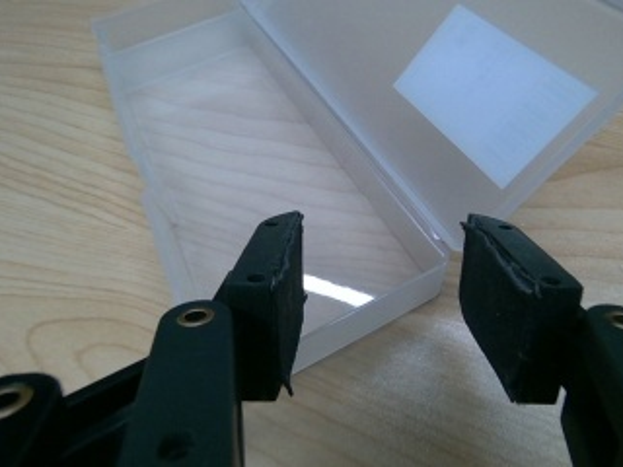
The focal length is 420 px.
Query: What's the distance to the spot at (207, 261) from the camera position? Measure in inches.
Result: 5.7 inches
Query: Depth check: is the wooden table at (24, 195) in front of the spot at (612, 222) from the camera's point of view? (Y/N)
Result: N
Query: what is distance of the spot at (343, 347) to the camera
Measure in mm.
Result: 122 millimetres
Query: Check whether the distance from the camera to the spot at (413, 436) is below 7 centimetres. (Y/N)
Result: N
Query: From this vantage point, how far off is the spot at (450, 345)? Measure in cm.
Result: 11.8 centimetres
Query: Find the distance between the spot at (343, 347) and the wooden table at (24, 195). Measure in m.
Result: 0.149 metres
